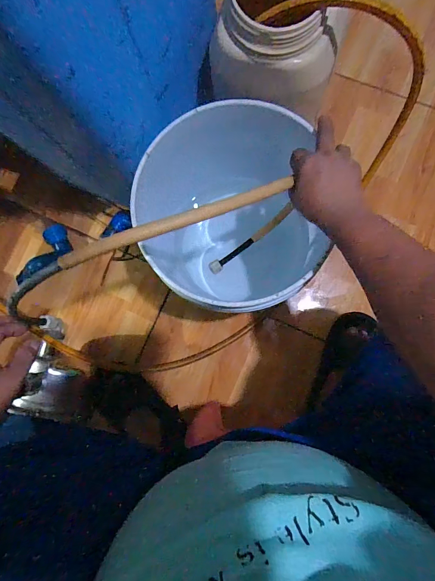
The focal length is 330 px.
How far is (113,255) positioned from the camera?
0.783 meters

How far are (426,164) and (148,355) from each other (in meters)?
0.752

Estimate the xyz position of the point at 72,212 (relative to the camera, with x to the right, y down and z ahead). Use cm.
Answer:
(-35.0, -18.8, 80.4)

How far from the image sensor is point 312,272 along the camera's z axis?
0.434 meters

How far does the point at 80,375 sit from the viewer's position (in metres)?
0.662

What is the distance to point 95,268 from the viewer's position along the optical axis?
0.779 m

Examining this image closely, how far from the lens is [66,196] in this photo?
0.799 meters

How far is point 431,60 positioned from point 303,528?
100.1 centimetres

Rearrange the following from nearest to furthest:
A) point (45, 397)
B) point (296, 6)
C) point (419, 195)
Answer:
point (296, 6) → point (45, 397) → point (419, 195)

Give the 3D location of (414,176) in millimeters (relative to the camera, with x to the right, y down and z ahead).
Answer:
(438, -252, 740)

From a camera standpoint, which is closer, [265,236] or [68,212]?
[265,236]

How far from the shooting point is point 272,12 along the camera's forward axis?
379 mm

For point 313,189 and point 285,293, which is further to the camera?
point 285,293

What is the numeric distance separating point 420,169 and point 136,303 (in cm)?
70.8

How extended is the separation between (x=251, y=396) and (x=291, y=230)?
366mm

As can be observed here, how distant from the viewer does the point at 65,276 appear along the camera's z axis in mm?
780

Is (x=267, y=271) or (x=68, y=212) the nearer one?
(x=267, y=271)

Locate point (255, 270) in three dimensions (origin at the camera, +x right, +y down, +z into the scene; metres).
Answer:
(0.081, -0.042, 0.701)

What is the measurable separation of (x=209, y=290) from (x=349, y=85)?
0.567 m

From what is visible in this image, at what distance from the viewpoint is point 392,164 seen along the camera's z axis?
29.77 inches

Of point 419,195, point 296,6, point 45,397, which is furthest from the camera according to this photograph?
point 419,195

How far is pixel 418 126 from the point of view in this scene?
0.749 meters

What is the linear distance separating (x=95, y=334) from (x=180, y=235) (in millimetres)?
308
